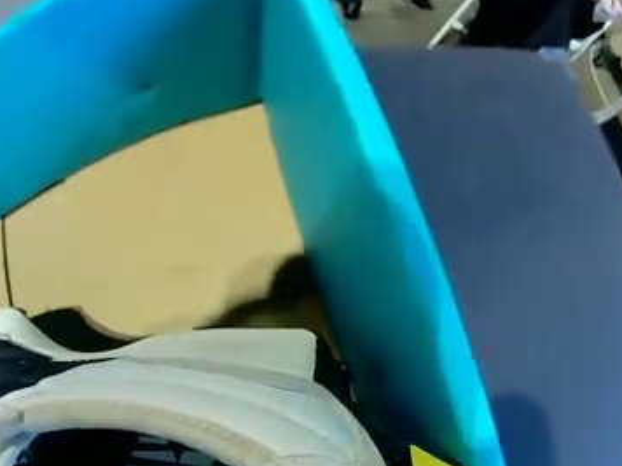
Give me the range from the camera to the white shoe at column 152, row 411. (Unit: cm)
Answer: 7.1 centimeters.
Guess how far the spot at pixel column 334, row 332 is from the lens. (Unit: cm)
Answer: 19.9 centimeters.
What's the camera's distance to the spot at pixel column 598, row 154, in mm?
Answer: 274 millimeters.
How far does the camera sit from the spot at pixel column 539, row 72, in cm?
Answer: 29.2 centimeters.
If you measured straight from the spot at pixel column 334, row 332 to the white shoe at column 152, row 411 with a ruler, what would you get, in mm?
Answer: 139 millimeters.
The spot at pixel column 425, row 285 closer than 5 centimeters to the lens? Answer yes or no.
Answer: No.
